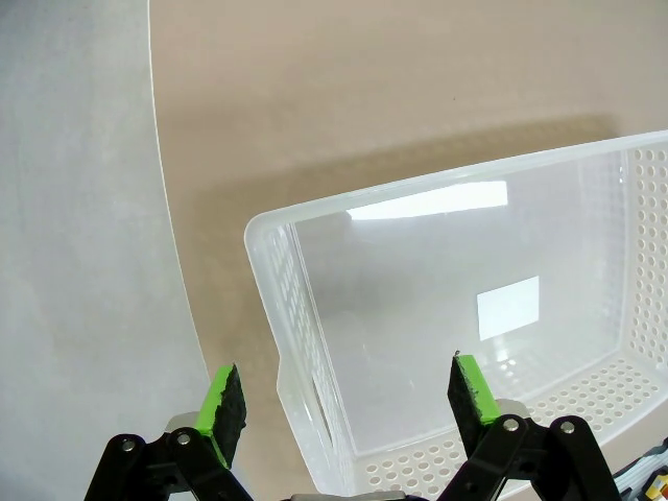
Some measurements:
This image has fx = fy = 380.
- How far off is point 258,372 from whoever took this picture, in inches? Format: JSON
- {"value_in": 9.1}
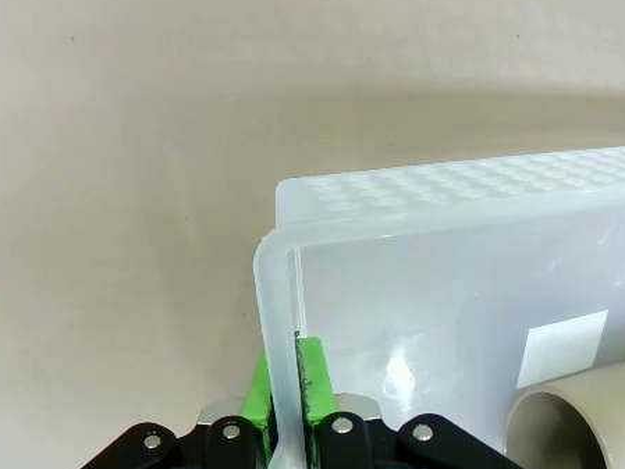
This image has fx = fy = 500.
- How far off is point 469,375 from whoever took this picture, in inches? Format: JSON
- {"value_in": 8.9}
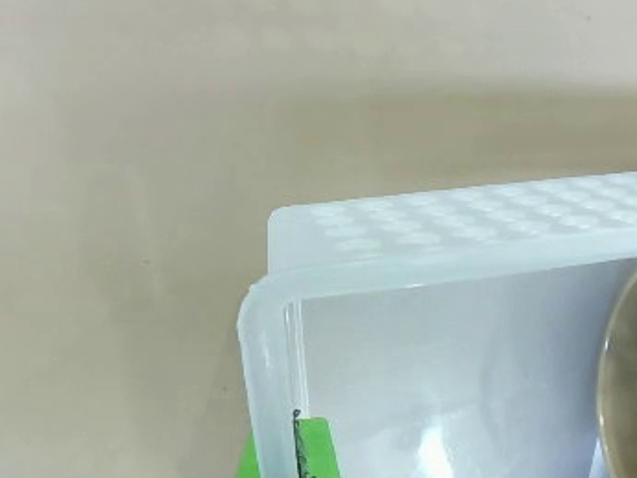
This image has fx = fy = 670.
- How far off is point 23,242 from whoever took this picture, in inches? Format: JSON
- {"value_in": 8.2}
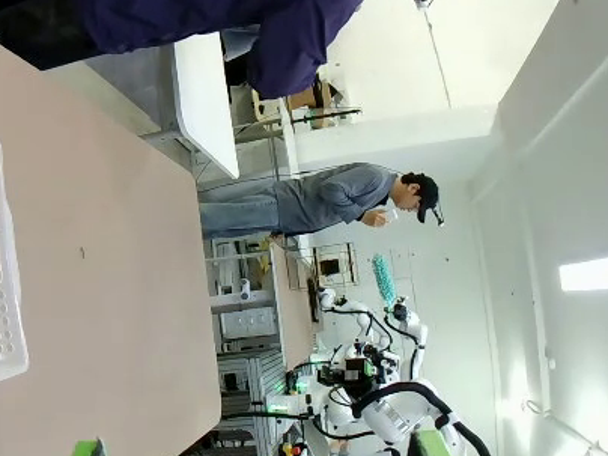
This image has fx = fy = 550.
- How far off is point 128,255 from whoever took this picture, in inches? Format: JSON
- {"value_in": 32.6}
